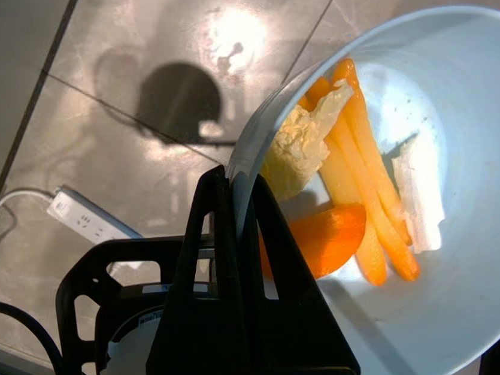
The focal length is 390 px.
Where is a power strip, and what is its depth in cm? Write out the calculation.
Position in the image: (73, 210)
Endpoints: (84, 236), (102, 209)
Size in the image = √((102 − 84)² + (236 − 209)²) = 32 px
True size ≈ 6.3 cm
Distance = focal length × true size ÷ size in the image = 390 × 6.3 ÷ 32 = 76.8 cm
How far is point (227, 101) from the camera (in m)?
0.697
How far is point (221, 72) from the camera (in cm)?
67.9
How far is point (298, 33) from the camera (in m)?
0.660
